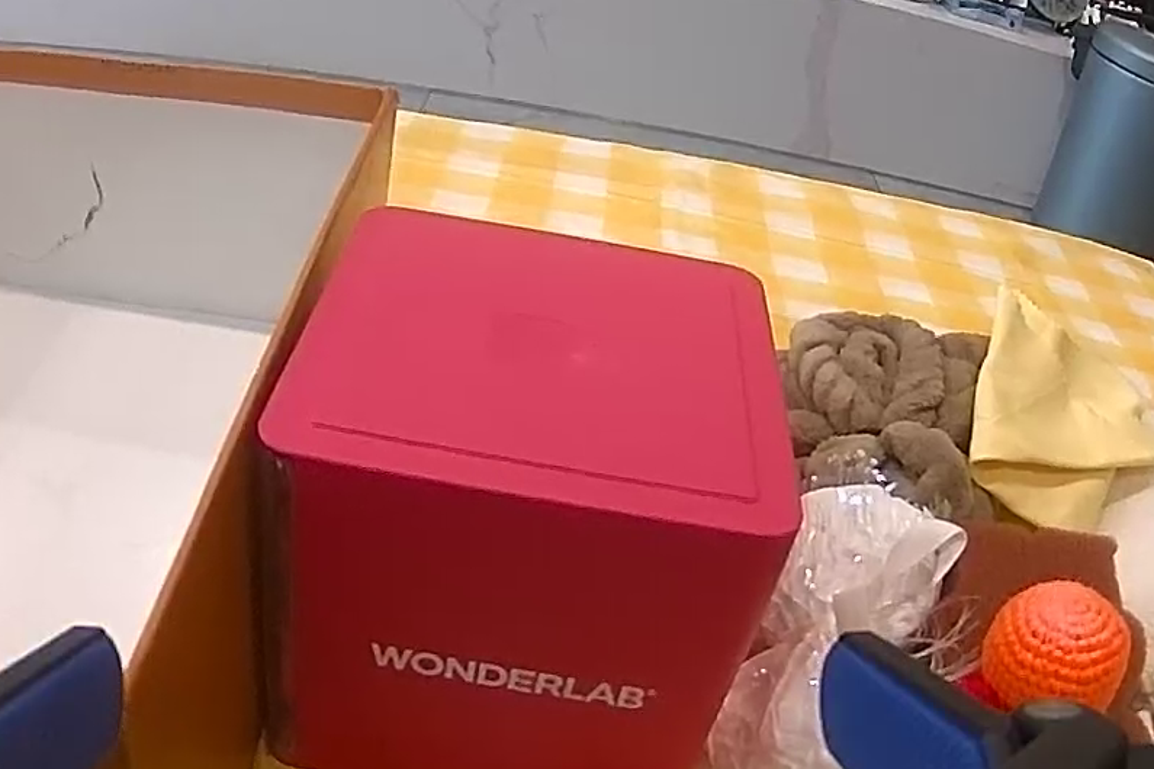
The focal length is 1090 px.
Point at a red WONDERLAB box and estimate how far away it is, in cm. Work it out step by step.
Pixel: (534, 504)
Opposite edges: (259, 472), (783, 567)
Span in pixels = √((783 − 259)² + (567 − 472)²) = 533 px
Physical span ≈ 11.1 cm
Depth = focal length × physical span ÷ span in pixels = 1090 × 11.1 ÷ 533 = 22.7 cm
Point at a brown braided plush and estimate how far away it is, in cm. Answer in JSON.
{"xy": [868, 391], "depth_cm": 38.0}
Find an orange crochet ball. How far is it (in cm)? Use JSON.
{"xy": [1057, 642], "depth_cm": 24.2}
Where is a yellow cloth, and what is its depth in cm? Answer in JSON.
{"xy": [1057, 402], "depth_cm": 36.1}
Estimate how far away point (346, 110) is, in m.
0.394
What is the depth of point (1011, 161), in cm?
167.6
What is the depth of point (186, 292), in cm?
44.3
